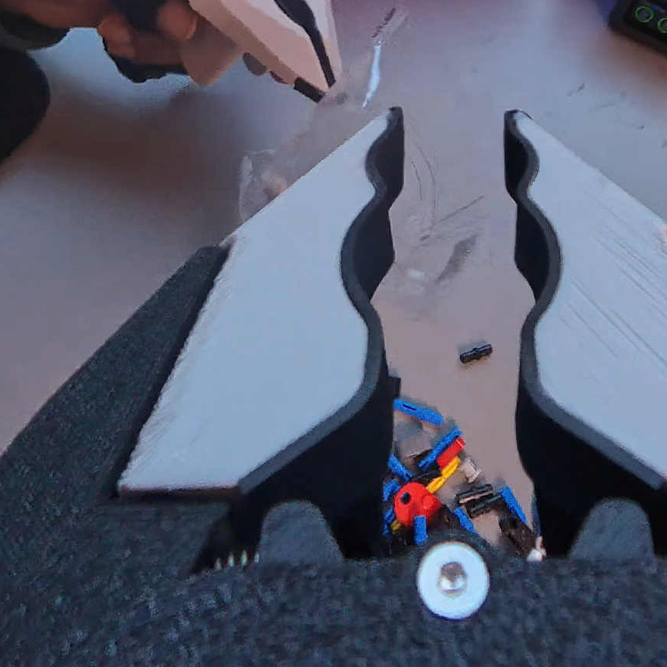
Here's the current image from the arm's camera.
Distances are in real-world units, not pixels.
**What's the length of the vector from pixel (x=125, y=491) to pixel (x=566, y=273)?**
roughly 5.9cm

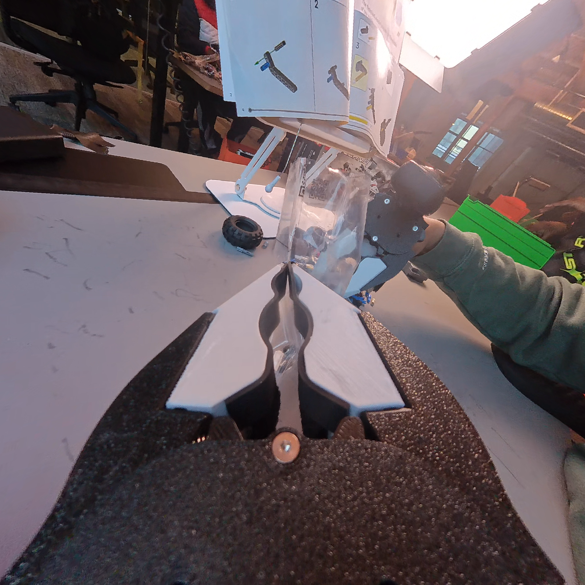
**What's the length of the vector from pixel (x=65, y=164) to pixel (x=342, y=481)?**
roughly 43.7cm

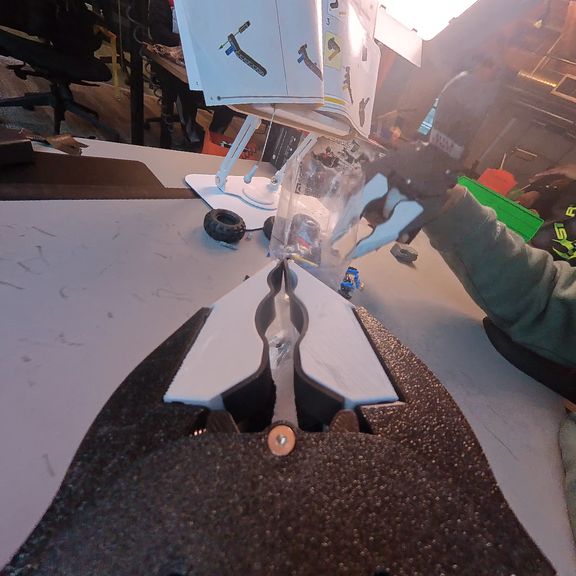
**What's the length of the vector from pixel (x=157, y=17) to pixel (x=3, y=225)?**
roughly 226.8cm

